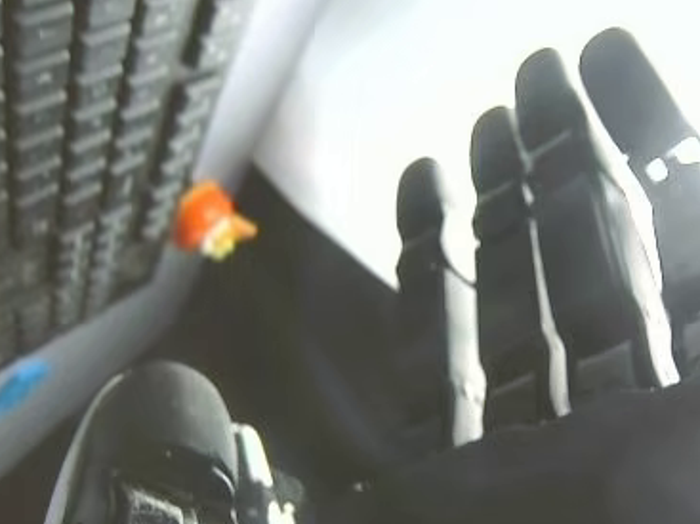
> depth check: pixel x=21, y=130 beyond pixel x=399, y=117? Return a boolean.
False
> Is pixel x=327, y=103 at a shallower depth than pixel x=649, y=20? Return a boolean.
False
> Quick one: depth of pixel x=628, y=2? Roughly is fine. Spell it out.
Thirty-five centimetres
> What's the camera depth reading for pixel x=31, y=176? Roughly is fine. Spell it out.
Twenty-five centimetres
